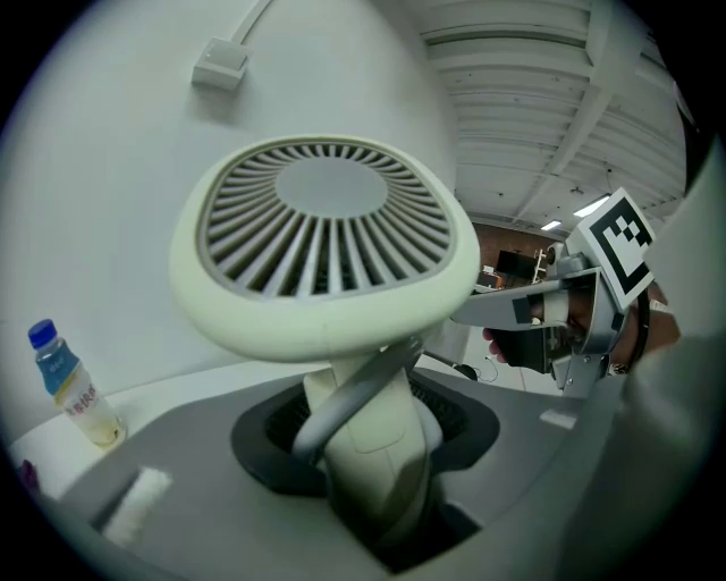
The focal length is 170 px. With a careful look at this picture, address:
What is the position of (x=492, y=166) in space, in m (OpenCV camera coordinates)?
(2.169, -2.064, 2.099)

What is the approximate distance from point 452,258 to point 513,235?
6688 mm

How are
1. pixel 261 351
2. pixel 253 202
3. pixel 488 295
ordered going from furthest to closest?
pixel 488 295, pixel 253 202, pixel 261 351

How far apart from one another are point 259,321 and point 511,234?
6756 mm

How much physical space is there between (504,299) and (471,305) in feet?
0.09

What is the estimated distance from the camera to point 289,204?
0.08 meters

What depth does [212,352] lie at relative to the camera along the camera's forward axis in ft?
0.92

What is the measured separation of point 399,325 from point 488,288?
384.8 cm

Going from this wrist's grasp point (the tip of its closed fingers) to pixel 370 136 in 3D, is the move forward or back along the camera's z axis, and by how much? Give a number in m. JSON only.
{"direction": "forward", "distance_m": 0.356}

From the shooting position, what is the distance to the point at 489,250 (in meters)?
4.85

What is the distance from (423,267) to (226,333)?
8.0cm

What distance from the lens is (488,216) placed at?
4501 millimetres

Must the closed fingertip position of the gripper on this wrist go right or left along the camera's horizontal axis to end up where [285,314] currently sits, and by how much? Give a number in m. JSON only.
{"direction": "left", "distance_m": 0.033}

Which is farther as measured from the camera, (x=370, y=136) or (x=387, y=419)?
(x=370, y=136)

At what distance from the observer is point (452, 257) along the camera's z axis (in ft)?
0.25

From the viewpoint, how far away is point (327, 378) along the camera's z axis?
0.07m

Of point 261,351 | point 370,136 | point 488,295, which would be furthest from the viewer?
point 370,136

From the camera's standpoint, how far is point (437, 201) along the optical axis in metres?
0.09

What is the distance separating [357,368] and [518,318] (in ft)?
0.40

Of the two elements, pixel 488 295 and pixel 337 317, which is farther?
pixel 488 295

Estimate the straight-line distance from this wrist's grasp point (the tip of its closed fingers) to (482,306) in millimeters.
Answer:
97

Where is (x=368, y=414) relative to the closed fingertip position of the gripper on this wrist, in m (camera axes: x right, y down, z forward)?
(-0.006, 0.002, -0.044)

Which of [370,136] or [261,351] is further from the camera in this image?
[370,136]

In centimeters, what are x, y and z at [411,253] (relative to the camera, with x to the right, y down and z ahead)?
(2.2, -1.6, 7.6)

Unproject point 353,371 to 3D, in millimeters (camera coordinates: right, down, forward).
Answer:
(-4, 36, 70)

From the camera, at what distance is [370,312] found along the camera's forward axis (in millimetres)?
56

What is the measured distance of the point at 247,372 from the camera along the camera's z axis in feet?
0.97
